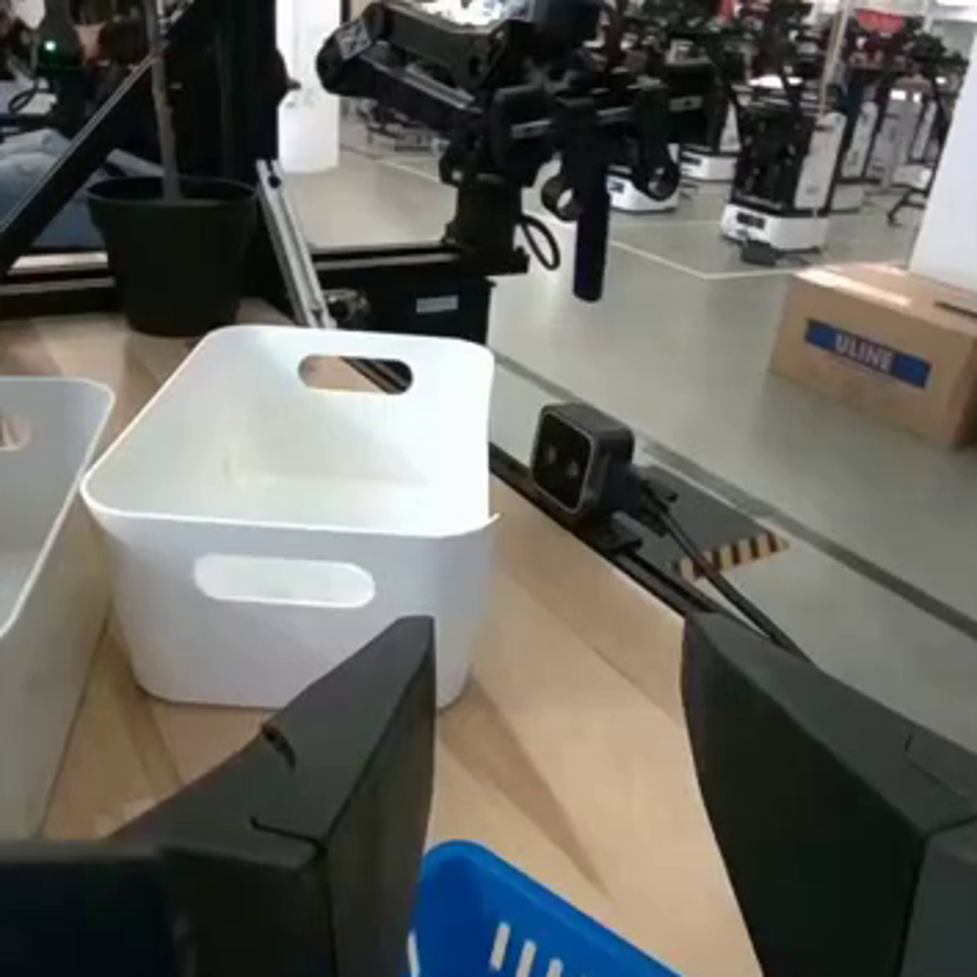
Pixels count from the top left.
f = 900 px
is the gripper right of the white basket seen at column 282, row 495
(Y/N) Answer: Y
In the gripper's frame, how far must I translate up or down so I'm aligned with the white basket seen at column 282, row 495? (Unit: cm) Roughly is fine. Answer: Shift 10 cm down.
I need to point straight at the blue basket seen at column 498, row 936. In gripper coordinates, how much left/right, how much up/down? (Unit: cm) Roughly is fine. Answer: Move 1 cm left and 11 cm down.
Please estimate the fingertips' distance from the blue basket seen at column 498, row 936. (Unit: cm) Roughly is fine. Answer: I estimate 13 cm.
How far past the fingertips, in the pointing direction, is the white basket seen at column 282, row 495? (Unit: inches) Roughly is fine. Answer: Roughly 13 in ahead of the tips.
